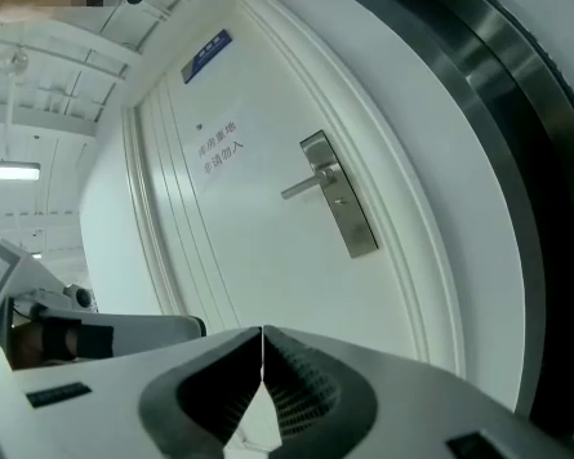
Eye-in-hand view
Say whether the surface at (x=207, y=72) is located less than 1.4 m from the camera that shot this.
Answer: Yes
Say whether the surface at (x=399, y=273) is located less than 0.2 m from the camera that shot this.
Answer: No
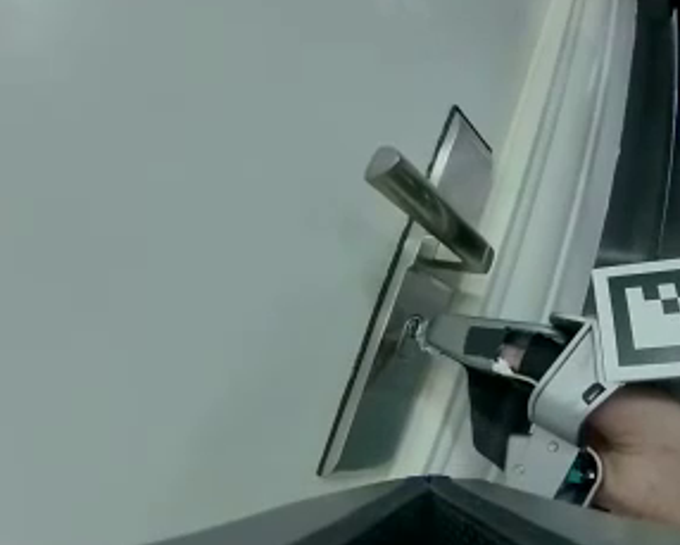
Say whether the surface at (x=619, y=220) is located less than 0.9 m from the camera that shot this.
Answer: Yes
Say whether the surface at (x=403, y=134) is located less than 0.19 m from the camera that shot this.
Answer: No
